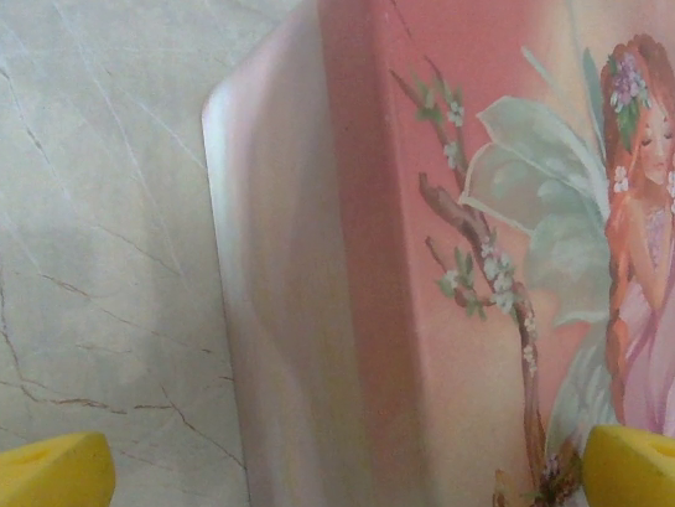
Between the surface at (181, 441) and the surface at (441, 246), the one that lies farther from the camera is the surface at (181, 441).
From the surface at (94, 79) to the table located at (77, 159) it is 2.1 centimetres.
The camera's distance to the table located at (77, 159) comes out to 12.3 centimetres.
Comparing how far the surface at (526, 362) and the surface at (145, 210) are from the camera, the nearer is the surface at (526, 362).
The range from the camera to the surface at (569, 340) is 9.1 centimetres.
Looking at the surface at (94, 79) and the surface at (603, 212), the one further back is the surface at (94, 79).
distance from the surface at (569, 340) to the surface at (441, 246) is roughly 3.6 centimetres
